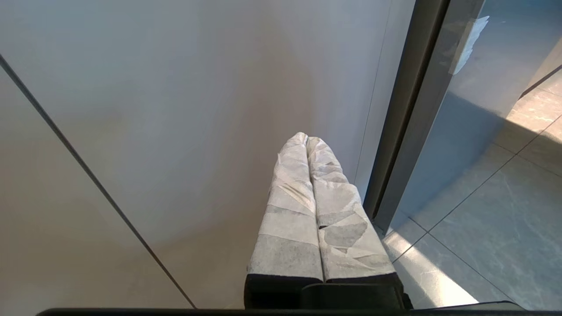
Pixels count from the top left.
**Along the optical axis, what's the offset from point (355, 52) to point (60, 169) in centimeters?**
-16.8 centimetres.

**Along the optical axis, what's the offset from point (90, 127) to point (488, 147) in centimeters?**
81.1 centimetres.

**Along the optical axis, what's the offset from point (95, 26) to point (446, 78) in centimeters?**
28.4 centimetres.

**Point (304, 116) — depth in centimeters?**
44.8 centimetres.

